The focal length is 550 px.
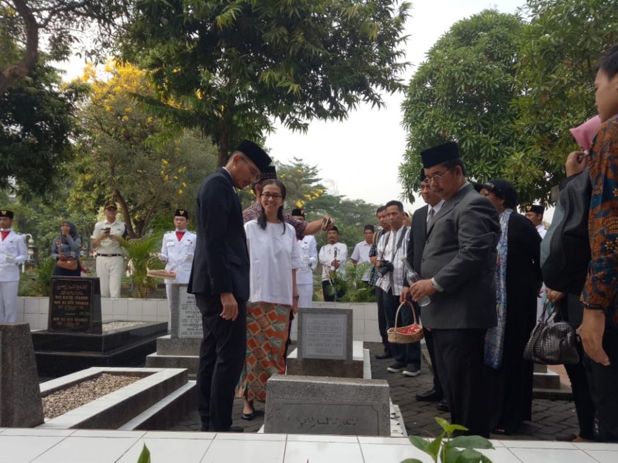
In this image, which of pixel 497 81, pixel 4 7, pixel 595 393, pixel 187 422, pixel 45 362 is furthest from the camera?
pixel 497 81

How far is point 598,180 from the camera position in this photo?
209 cm

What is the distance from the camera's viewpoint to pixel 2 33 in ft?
42.8

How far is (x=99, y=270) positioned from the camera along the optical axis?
456 inches

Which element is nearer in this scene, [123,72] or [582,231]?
[582,231]

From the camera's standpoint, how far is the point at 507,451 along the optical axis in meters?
2.58

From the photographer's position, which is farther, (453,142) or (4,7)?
(4,7)

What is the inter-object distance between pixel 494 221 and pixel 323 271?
8.29m

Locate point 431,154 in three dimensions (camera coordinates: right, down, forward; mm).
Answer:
(788, -495, 3533)

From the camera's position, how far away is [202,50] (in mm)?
12733

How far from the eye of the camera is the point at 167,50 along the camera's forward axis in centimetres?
1260

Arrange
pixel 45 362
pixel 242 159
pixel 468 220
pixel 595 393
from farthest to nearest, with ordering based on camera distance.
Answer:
pixel 45 362, pixel 242 159, pixel 468 220, pixel 595 393

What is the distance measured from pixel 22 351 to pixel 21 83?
16.7 metres

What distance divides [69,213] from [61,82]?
21.6 meters

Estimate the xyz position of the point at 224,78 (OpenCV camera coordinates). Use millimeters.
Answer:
(-1994, -3611, 12885)

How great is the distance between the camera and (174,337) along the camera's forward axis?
21.6 feet

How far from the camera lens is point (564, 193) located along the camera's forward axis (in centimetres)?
240

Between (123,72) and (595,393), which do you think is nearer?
(595,393)

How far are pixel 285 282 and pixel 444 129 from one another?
1790 cm

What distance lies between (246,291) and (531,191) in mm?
11945

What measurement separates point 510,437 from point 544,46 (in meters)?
7.50

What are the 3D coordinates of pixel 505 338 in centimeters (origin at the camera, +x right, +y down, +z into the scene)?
(158, 86, 439)

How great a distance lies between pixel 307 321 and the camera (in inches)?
238
